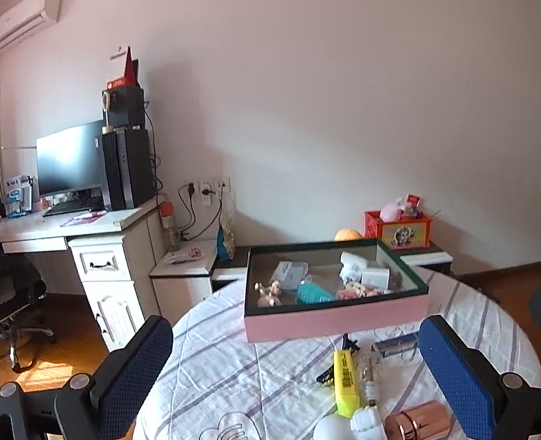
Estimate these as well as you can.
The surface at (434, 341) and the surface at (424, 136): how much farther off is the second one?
about 142cm

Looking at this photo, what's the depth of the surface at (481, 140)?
about 150cm

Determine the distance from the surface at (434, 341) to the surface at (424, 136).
about 173cm

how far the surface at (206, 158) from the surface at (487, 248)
about 193cm

